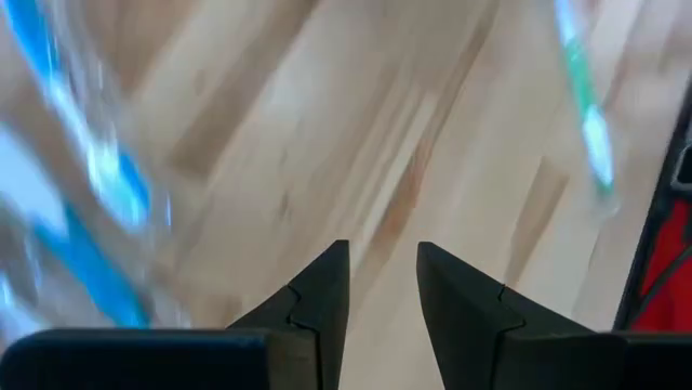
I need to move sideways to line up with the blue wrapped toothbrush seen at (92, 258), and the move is 4 inches to the left.
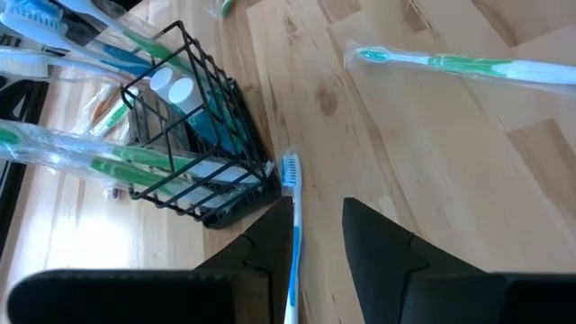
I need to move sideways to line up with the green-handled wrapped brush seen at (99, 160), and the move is 5 inches to the left.
